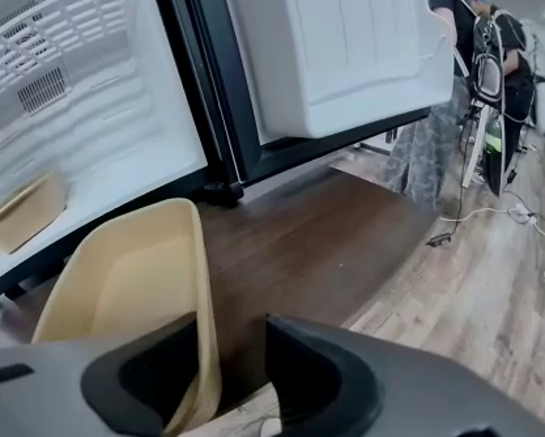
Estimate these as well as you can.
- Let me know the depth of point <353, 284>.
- 0.130m
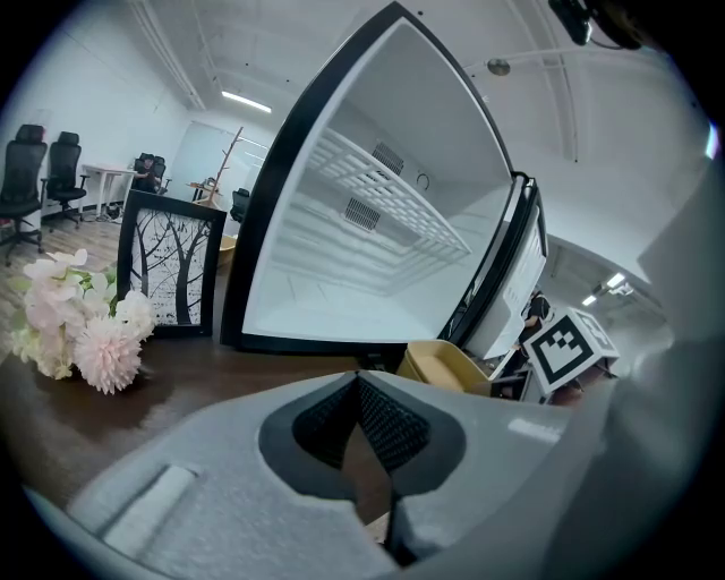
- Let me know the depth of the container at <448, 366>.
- 0.279m
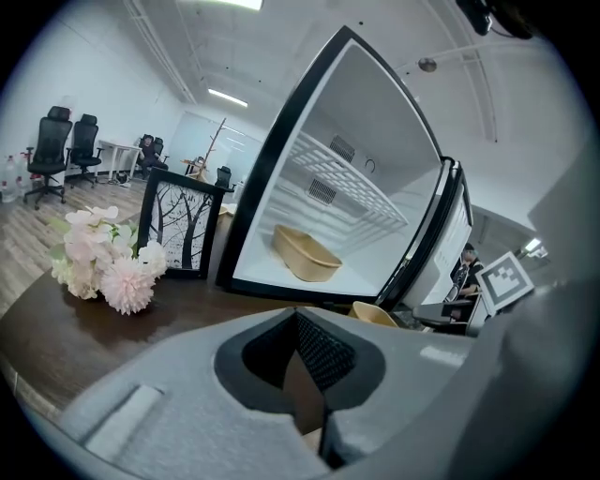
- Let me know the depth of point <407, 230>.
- 0.329m
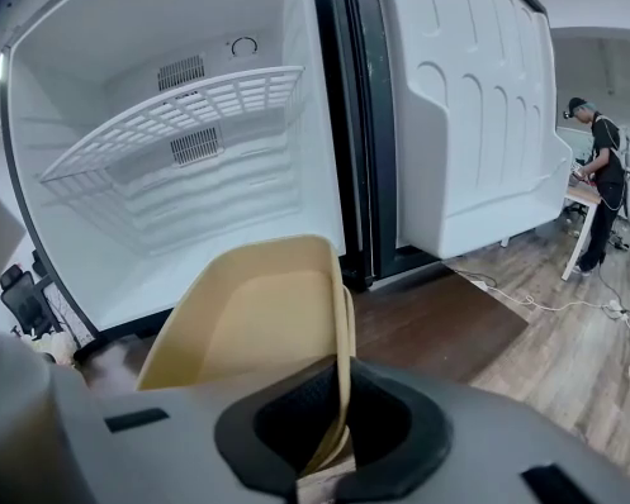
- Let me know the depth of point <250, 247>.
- 0.174m
